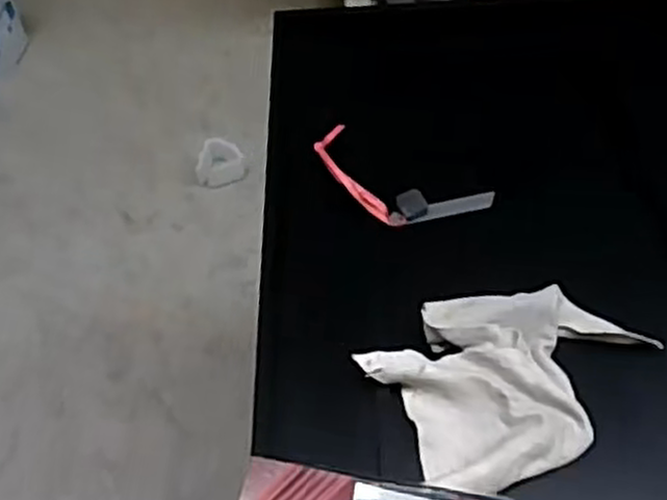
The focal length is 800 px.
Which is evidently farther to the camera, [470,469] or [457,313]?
[457,313]

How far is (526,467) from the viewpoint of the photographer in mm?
571

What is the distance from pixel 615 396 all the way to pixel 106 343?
1.285 meters

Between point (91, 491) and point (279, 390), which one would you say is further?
point (91, 491)

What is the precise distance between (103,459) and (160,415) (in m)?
0.131

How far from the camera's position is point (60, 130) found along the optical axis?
7.253 feet

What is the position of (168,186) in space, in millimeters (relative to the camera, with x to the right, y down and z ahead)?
(-411, -162, 1993)

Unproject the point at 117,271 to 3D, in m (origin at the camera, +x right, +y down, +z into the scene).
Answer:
(-0.481, 0.044, 1.802)

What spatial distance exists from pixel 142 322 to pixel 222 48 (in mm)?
1003

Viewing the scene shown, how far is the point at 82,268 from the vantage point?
1.799m

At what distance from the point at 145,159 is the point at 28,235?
517mm

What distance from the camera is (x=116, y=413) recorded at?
1578 mm

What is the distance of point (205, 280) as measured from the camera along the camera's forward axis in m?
1.823

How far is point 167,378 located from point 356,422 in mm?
1083

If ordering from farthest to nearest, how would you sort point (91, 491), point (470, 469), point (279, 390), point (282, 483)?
1. point (91, 491)
2. point (279, 390)
3. point (470, 469)
4. point (282, 483)

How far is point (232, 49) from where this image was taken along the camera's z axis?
2.359m

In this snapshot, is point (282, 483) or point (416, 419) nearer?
point (282, 483)

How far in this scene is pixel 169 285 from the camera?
5.911ft

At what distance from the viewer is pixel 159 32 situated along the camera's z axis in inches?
98.19

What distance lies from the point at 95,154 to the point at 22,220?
436 millimetres

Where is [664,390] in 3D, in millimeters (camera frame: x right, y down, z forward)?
(253, 106, 617)

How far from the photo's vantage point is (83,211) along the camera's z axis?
6.227 ft

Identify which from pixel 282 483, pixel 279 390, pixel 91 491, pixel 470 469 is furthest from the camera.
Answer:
pixel 91 491
